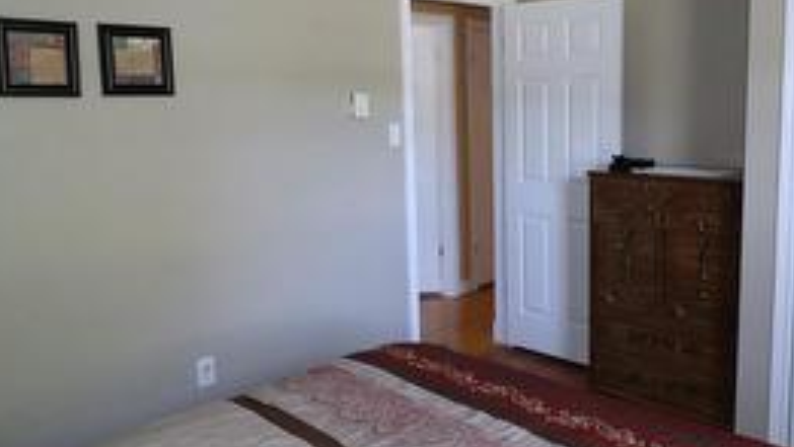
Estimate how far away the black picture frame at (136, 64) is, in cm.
250.2
